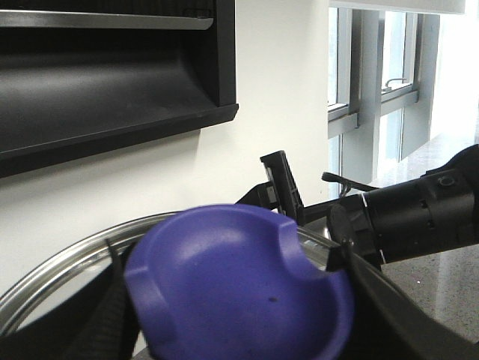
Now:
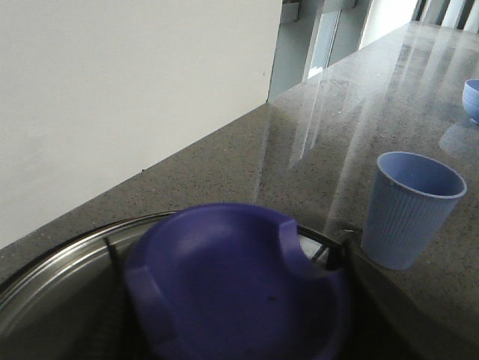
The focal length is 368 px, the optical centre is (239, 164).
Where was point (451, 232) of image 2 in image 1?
out of view
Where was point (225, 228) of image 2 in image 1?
moved
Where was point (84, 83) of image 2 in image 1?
hidden
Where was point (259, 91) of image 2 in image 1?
hidden
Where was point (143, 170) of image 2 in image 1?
hidden
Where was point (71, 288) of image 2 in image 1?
on the gripper
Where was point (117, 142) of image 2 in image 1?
hidden
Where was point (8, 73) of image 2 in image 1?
hidden
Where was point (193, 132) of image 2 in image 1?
hidden
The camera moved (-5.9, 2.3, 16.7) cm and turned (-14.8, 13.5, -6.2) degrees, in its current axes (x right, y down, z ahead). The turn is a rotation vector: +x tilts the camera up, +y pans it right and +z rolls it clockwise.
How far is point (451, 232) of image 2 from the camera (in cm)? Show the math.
In image 1: out of view, so can't triangulate
Estimated depth ≈ 46.1 cm
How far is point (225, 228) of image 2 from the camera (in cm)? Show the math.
In image 1: it moved, so can't triangulate
Estimated depth ≈ 10.9 cm
